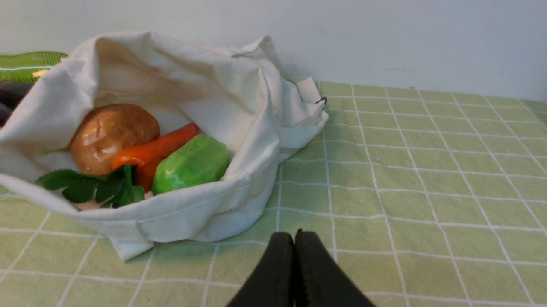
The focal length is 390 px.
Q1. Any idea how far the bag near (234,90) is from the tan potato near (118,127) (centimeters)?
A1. 10.6 centimeters

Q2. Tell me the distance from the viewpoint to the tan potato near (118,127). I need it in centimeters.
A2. 32.8 centimeters

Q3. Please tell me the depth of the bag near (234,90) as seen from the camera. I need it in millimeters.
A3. 360 millimeters

